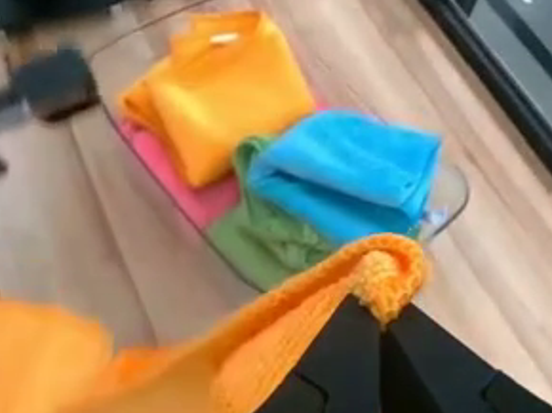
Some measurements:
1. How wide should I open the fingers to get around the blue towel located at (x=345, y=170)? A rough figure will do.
4 inches
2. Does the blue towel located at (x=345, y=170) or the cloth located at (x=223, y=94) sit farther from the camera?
the cloth
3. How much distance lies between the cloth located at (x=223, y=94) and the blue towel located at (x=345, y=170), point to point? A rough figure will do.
5 inches
